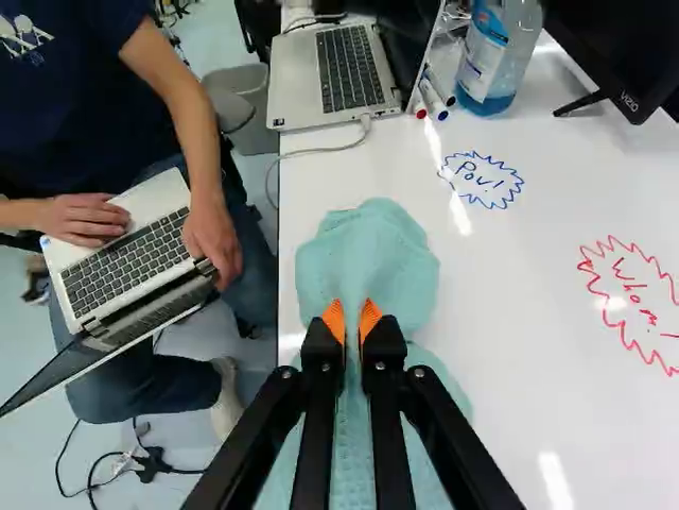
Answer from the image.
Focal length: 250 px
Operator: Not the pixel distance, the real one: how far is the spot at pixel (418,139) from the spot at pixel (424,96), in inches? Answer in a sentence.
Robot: Measured point to point, the spot at pixel (418,139) and the spot at pixel (424,96) are 3.6 in apart.
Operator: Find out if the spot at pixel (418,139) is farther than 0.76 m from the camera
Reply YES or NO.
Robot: NO.
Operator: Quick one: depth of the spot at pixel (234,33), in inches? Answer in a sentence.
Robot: The z-distance from the camera to the spot at pixel (234,33) is 89.4 in.
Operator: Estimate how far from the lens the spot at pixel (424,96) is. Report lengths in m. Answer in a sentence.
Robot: The spot at pixel (424,96) sits 0.412 m from the camera.
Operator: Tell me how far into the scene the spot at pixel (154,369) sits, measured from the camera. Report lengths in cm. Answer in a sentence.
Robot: The spot at pixel (154,369) appears at a camera distance of 57.2 cm.
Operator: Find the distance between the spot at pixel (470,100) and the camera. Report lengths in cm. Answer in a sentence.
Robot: From where the picture was taken, the spot at pixel (470,100) is about 38.6 cm away.
